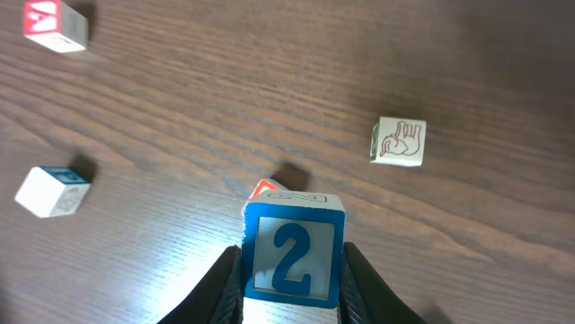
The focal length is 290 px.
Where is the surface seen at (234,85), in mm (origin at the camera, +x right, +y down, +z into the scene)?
(-42, -63, 242)

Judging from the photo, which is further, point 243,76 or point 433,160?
point 243,76

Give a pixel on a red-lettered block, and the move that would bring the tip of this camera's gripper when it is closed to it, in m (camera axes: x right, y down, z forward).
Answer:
[57,22], offset (-0.183, -0.146, 0.138)

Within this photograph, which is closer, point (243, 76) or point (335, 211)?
point (335, 211)

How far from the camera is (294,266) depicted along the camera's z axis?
0.082 m

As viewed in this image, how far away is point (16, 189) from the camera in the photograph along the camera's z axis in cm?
26.3

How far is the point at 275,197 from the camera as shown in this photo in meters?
0.090

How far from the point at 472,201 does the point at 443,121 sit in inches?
2.47

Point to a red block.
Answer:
[262, 190]

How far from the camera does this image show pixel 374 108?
0.743 ft

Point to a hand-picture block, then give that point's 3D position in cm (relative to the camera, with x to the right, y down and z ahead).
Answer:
[397,141], at (7.5, -1.3, 19.4)

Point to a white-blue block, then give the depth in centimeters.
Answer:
(53, 191), 22.5 centimeters

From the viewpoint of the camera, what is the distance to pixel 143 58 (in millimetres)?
254

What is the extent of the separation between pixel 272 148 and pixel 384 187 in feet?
0.303

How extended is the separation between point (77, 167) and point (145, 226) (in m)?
0.083

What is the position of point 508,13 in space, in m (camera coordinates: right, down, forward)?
(0.168, -0.111, 0.218)

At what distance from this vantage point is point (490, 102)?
0.216 metres

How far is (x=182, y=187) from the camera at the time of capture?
243mm

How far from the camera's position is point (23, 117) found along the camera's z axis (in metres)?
0.266

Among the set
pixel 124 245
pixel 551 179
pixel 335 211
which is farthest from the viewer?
pixel 124 245

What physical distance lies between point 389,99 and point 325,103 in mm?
49
